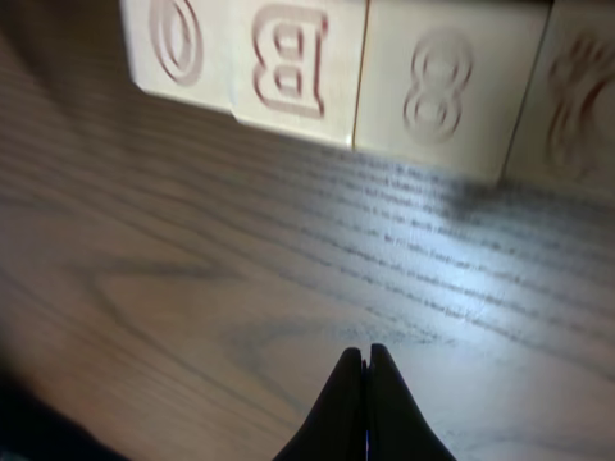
* **distance, fingertips to the pale cream block at x=174, y=27 (m):** 0.089
